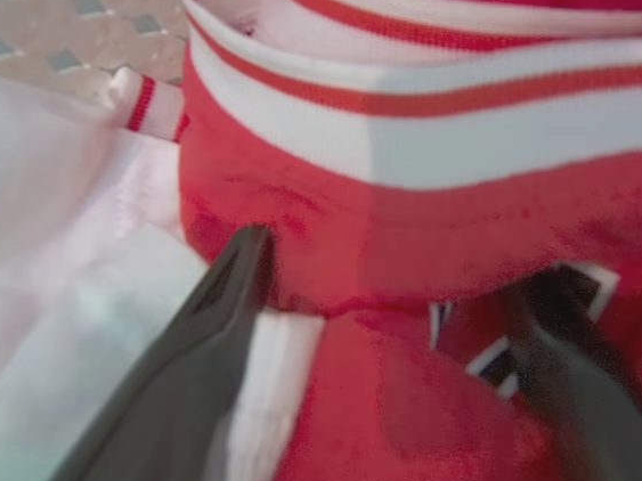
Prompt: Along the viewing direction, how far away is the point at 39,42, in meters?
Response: I'd say 0.143 meters.

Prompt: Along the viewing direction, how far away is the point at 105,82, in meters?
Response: I'd say 0.164 meters.

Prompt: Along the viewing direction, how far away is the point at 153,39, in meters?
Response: I'd say 0.172 meters.

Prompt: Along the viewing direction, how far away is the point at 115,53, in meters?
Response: I'd say 0.164 meters.

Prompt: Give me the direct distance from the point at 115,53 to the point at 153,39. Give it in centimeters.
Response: Just about 1.3 centimeters.

